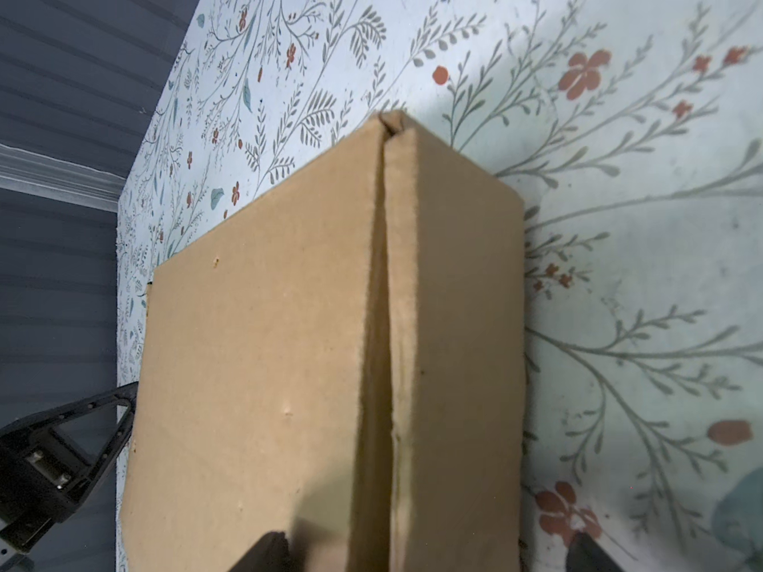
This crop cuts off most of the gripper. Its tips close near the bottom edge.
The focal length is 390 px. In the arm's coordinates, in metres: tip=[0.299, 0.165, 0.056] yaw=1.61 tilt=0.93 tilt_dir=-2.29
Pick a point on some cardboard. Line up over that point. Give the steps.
Cardboard: at (333, 389)
Where the gripper would land: (421, 552)
Gap right in the image ≈ -0.010 m
Gap up in the image ≈ 0.037 m
Image right, in the arm's axes = (cos(yaw), sin(yaw)) = (cos(1.61), sin(1.61)) = (-0.039, 0.999)
Image up, in the arm's axes = (-sin(yaw), cos(yaw)) = (-0.999, -0.039)
Move = gap right × image right + gap up × image up = -0.010 × (-0.039, 0.999) + 0.037 × (-0.999, -0.039) = (-0.037, -0.011) m
New position = tip + move = (0.299, 0.165) + (-0.037, -0.011) = (0.262, 0.154) m
Length of the move = √((-0.037)² + (-0.011)²) = 0.039 m
Lined up before moving (within 0.02 m)? 0.039 ≥ 0.02, so no
